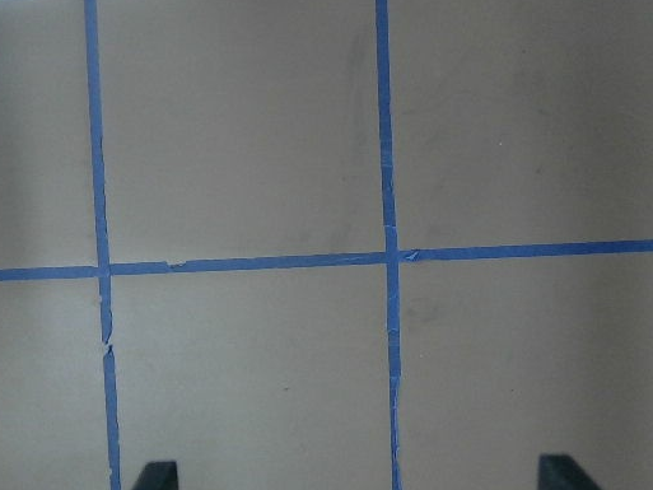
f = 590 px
**Question:** Checking: how far is the surface at (149, 480) from my camera right now?
[A] 13.2 centimetres
[B] 7.1 centimetres
**Answer:** A

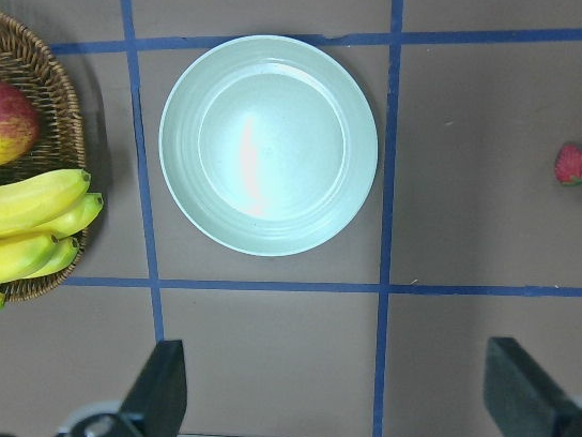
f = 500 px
**Question:** Checking: how far is the surface at (154, 133) from my camera right now?
[A] 98.6 centimetres
[B] 48.3 centimetres
**Answer:** B

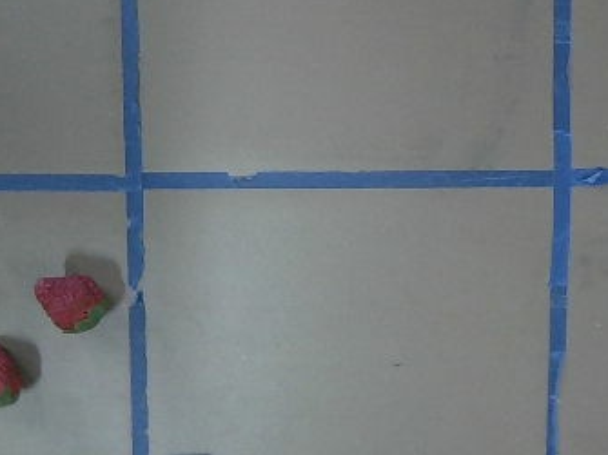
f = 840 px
**Question:** Checking: how far is the surface at (550, 214) from my camera right now?
[A] 20.8 centimetres
[B] 13.9 centimetres
[C] 46.6 centimetres
[D] 31.1 centimetres
**Answer:** C

